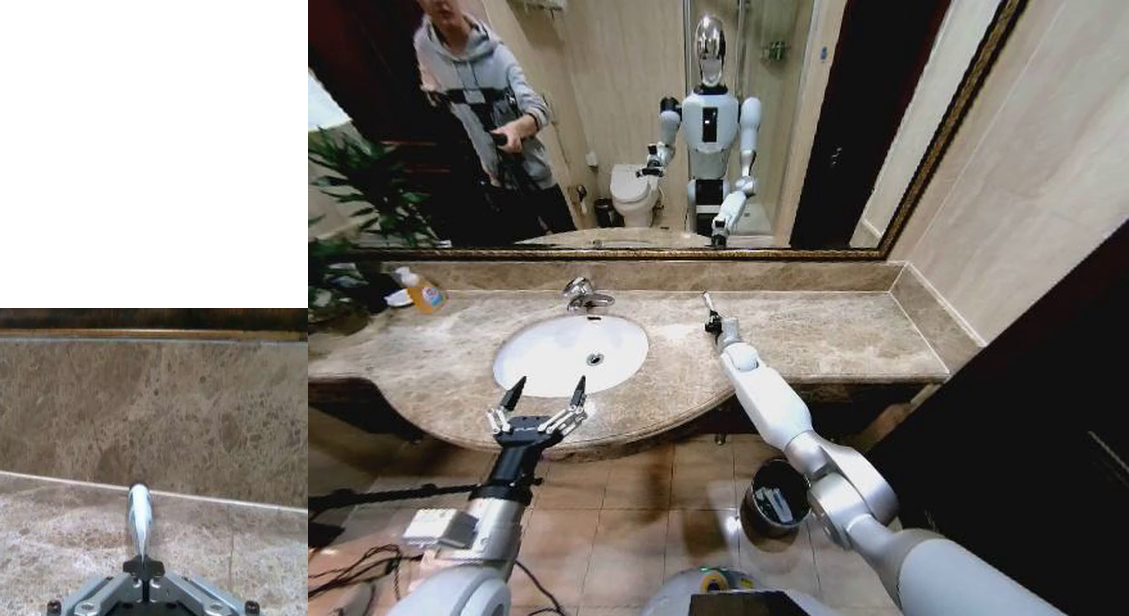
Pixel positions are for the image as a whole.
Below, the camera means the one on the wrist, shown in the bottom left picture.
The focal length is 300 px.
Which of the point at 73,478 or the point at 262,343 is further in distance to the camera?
the point at 73,478

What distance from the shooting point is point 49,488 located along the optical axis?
328 mm

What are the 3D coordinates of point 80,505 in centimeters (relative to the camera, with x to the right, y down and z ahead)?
(-7.7, 3.4, 30.2)

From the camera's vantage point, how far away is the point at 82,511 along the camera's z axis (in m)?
0.290

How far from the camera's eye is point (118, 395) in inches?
12.38

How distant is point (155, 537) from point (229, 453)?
10.6 centimetres

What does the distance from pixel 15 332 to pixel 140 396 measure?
153 millimetres

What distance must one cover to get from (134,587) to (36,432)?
9.00 inches

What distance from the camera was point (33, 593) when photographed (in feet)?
0.649

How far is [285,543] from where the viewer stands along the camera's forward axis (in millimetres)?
265

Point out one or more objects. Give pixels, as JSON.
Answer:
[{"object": "slim white stick", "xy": [140, 518]}]

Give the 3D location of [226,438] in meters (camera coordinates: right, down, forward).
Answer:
(0.073, -0.018, 0.308)

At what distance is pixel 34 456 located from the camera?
345mm

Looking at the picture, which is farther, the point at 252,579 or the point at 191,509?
the point at 191,509

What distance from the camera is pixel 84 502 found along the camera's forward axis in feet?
1.006

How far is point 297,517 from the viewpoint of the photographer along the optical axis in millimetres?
301

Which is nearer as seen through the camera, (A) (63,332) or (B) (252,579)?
(B) (252,579)

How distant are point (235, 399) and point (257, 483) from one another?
70mm
